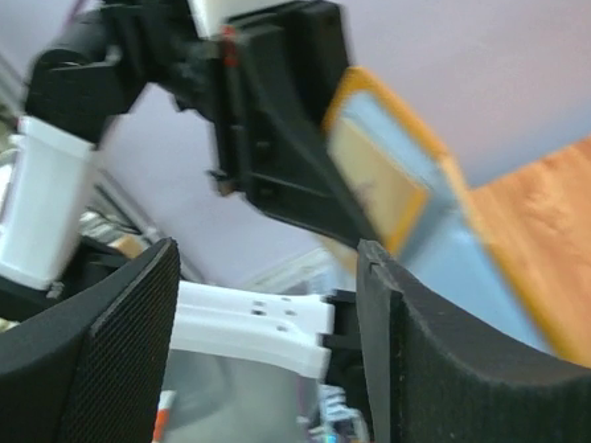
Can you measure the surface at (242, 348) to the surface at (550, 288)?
33.2 centimetres
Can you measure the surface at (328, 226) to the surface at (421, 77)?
49.6 centimetres
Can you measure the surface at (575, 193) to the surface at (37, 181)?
58.8 centimetres
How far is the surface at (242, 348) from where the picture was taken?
52.1 centimetres
